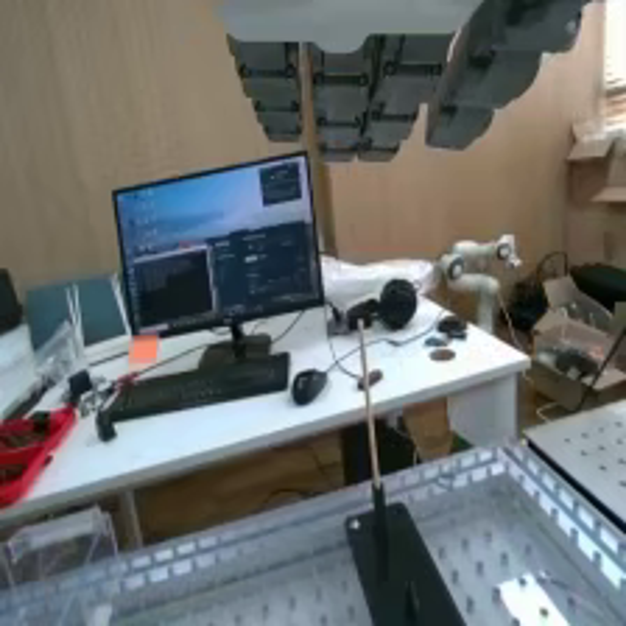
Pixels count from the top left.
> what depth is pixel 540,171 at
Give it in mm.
Approximately 2882 millimetres.
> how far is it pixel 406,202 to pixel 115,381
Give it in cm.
Approximately 216.2 centimetres.
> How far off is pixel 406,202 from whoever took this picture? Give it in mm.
Approximately 2710 millimetres.
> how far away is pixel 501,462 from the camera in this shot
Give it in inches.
Approximately 18.1 inches.
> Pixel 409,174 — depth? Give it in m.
Approximately 2.683 metres.
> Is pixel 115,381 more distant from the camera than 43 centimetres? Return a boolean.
True
